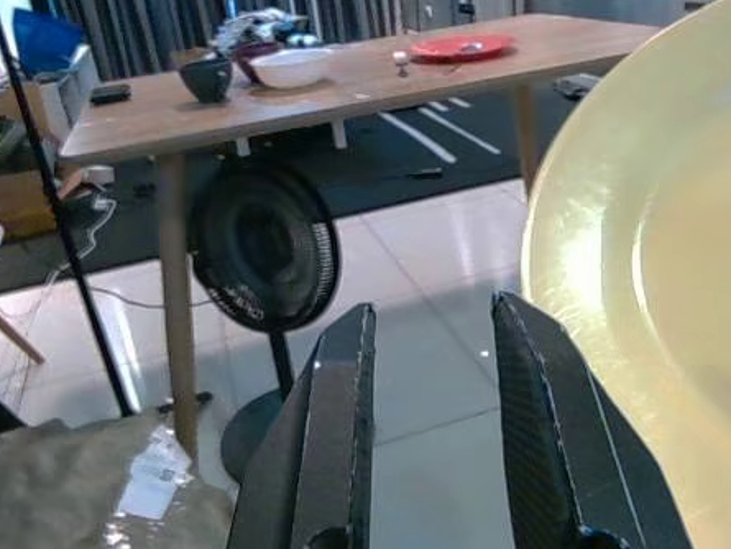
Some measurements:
(1) If the camera pans right, does the dark cup leave the frame earlier or later than whatever is at the centre right now?
Solution: Earlier.
(2) Which side border of the image, left or right, has less space between it and the dark cup?
Solution: Left.
